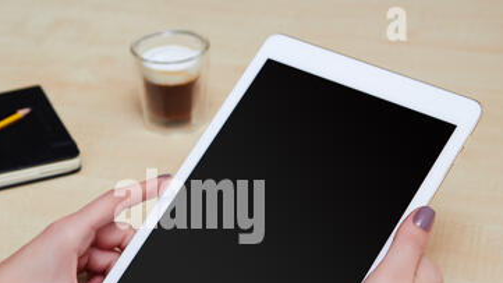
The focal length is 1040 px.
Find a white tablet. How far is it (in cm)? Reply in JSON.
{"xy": [282, 222], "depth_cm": 63.4}
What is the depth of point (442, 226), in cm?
69.3
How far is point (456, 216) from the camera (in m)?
0.698
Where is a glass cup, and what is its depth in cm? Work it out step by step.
Location: (172, 78)
Opposite edges: (170, 31), (173, 128)
Apparent size = sqrt((173 - 170)**2 + (128 - 31)**2) = 97 px
Physical size ~ 7.2 cm
Distance = focal length * physical size / apparent size = 1040 * 7.2 / 97 = 77.2 cm
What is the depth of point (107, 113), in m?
0.804
